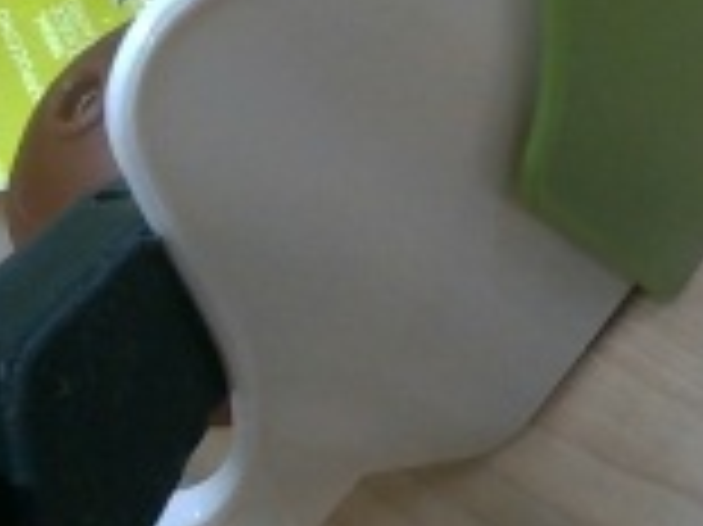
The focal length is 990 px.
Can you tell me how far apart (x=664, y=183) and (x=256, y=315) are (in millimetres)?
83

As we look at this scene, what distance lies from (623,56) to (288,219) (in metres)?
0.06

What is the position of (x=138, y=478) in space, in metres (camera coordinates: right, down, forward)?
(-0.015, 0.016, 0.078)

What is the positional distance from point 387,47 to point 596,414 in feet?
0.34

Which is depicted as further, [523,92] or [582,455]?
[582,455]

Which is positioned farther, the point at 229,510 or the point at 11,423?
the point at 229,510

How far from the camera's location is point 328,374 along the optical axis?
0.10 metres

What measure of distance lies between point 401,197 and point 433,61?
0.01 metres

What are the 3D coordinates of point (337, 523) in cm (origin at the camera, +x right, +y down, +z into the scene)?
(-0.1, 4.4, 17.3)

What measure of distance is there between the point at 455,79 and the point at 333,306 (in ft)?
0.08

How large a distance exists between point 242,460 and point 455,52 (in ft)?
0.14

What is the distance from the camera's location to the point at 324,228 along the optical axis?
9.0 centimetres

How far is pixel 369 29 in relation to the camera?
0.08 m

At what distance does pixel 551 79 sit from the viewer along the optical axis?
110mm

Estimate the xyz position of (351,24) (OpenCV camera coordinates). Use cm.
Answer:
(0.0, -1.9, 7.9)

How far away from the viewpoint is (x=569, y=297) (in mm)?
154

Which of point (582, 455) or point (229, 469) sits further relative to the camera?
point (582, 455)

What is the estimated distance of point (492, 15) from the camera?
0.10m

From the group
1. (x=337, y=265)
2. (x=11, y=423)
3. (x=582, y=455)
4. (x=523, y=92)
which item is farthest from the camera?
(x=582, y=455)

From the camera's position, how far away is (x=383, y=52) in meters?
0.08

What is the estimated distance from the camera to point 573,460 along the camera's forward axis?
16.7 centimetres

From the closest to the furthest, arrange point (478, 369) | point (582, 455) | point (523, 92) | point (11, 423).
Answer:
point (11, 423)
point (523, 92)
point (478, 369)
point (582, 455)

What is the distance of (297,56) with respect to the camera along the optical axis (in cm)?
7.7
